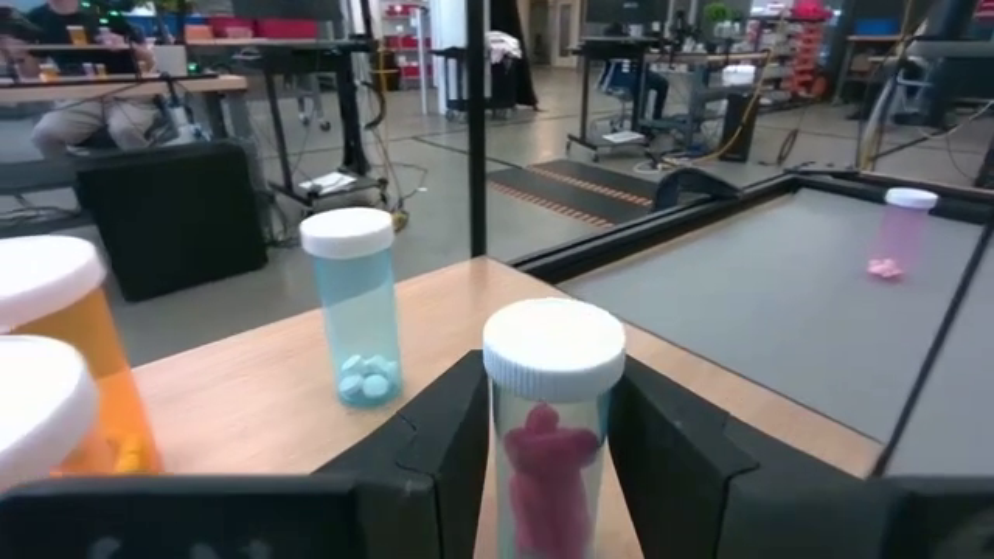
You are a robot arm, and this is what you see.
Query: For the pink bottle near <909, 201> to come late in a sideways sweep across the picture, which side should the sweep start on, right or left?
Result: left
Query: Which border of the image, right or left, is farther from the pink bottle near <909, 201>?
Result: left
Query: Which word wrongly describes where the orange bottle near <53, 302> is relative to the white cap near <553, 339>, left or right?
Result: right
Query: Suppose the white cap near <553, 339> and the orange bottle near <53, 302> switched positions. On which side of the white cap near <553, 339> would the orange bottle near <53, 302> then be, right or left?
Result: right
Query: After turning the picture upside down, would the pink bottle near <909, 201> end up nearer the bottom edge than the white cap near <553, 339>?
Result: yes
Query: Suppose a leash fixed at the camera lets a toy go as far as the white cap near <553, 339> at most. Could the toy get to the pink bottle near <909, 201>?
Result: no
